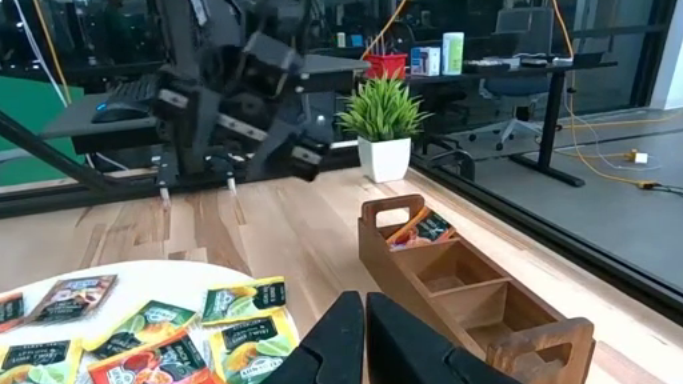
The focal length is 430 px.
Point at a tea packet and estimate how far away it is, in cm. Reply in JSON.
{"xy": [235, 302], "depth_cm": 39.9}
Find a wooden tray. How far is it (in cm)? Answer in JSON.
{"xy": [440, 279], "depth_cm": 41.0}
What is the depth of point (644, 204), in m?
2.658
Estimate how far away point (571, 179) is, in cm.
304.2
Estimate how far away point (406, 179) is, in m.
0.716
